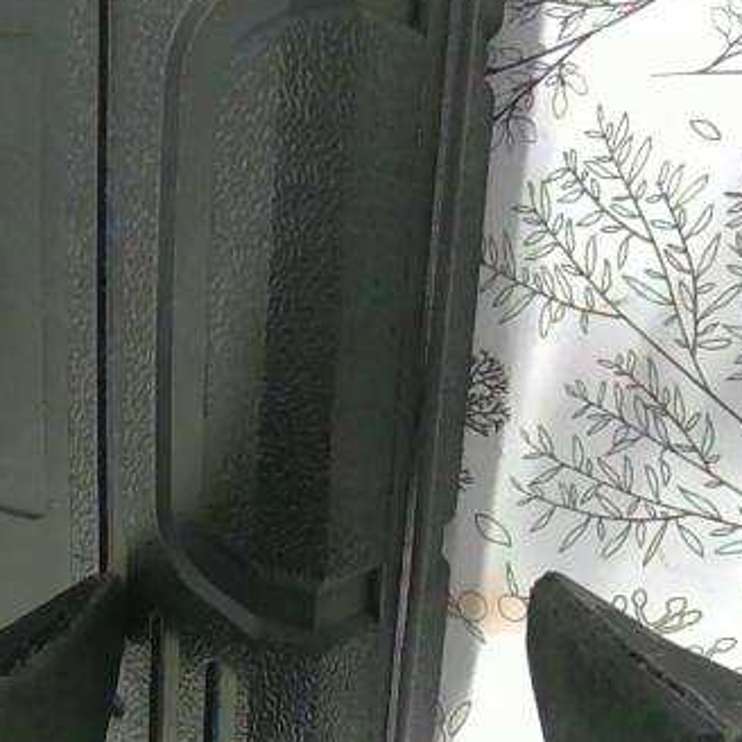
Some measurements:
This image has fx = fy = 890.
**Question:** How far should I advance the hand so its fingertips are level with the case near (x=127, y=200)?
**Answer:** 3.4 cm

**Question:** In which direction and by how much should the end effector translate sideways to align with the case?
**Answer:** Left 2.9 cm

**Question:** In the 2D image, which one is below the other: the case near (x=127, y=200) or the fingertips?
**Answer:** The fingertips

